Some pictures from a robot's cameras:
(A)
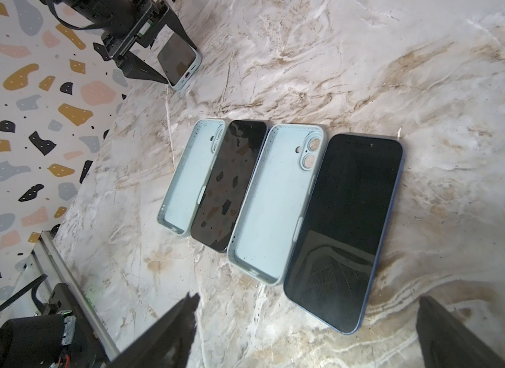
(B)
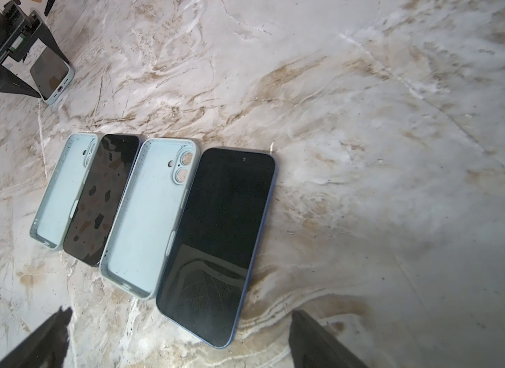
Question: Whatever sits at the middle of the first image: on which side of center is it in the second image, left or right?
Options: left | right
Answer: left

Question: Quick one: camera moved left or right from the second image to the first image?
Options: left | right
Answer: left

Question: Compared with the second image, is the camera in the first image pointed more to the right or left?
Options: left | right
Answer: left

